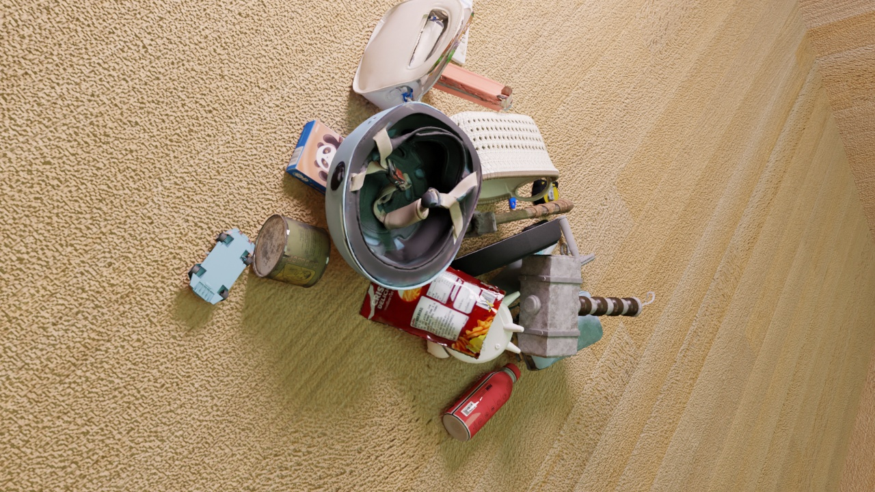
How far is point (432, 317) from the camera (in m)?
0.973
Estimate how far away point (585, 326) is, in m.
1.164
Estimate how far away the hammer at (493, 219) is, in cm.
118.1
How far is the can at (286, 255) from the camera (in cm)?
87.8
